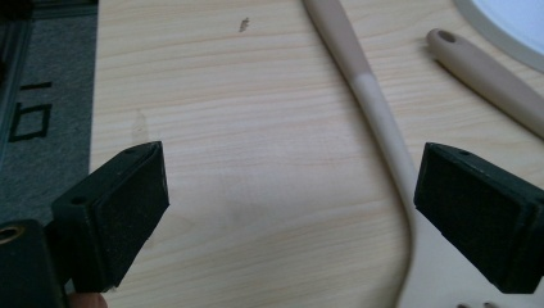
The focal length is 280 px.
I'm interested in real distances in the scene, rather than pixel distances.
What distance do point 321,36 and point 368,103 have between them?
7.5cm

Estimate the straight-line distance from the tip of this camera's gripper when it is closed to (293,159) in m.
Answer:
0.063

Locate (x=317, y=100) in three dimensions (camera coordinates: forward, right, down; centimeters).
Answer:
(19.2, 3.1, -3.7)

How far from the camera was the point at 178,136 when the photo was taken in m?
0.179

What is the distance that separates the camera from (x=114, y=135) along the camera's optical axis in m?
0.178

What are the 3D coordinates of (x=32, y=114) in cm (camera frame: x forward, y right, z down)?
(82.0, -71.0, -11.7)

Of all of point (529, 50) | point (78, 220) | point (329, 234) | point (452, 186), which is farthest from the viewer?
point (529, 50)

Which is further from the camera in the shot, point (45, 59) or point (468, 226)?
point (45, 59)

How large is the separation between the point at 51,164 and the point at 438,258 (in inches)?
36.56

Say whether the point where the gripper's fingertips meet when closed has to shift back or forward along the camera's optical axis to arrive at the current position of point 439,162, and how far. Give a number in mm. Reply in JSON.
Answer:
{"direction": "back", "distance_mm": 24}

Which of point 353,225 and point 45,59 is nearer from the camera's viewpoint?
point 353,225

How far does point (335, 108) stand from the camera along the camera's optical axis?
19.0 cm

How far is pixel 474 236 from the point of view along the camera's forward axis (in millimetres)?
77

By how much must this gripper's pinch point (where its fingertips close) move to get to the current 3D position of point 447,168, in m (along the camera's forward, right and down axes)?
(-0.027, 0.044, 0.002)

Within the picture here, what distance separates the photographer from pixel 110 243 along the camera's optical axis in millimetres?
67

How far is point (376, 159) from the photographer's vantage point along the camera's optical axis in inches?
6.92

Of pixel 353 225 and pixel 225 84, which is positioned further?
pixel 225 84

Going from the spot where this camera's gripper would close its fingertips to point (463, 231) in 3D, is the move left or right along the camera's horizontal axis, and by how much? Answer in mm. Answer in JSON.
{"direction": "right", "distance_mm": 46}

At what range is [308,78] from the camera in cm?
19.9

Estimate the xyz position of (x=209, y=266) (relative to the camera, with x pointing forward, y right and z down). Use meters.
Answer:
(0.149, -0.033, 0.060)

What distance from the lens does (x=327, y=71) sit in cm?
20.2

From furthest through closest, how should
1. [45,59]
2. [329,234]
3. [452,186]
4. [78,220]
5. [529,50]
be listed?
[45,59]
[529,50]
[329,234]
[452,186]
[78,220]

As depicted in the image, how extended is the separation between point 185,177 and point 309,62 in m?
0.120

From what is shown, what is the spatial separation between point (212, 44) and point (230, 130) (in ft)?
0.244

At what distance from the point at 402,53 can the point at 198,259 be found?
0.201 m

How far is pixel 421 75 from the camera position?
0.663ft

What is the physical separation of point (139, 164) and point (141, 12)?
19.1 centimetres
